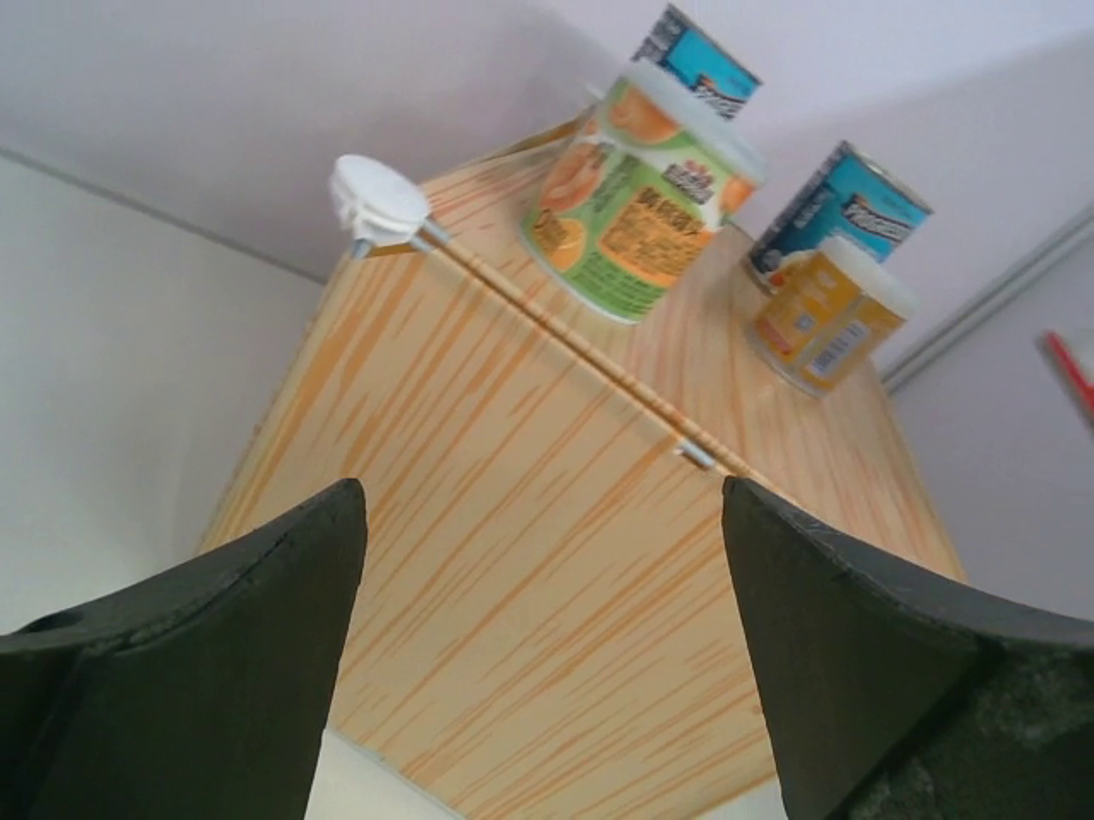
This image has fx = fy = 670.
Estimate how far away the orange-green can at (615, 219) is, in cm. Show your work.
Physical span ≈ 8.7 cm
Opposite edges: (563, 281), (710, 108)
Span in the image = √((710 − 563)² + (281 − 108)²) = 227 px
Distance from the camera = focal length × physical span / span in the image = 670 × 8.7 / 227 = 25.7 cm
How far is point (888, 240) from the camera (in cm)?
47.7
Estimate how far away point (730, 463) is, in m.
0.25
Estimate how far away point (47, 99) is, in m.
0.56
